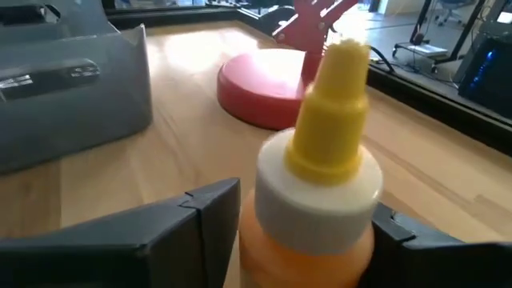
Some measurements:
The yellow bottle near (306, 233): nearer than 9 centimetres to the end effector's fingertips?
Yep.
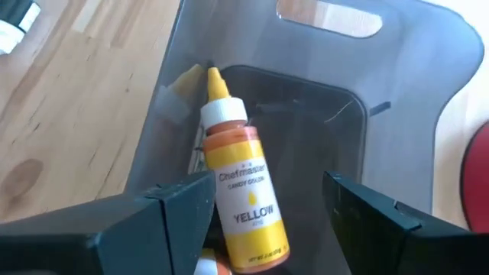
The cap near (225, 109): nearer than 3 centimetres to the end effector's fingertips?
Nope.
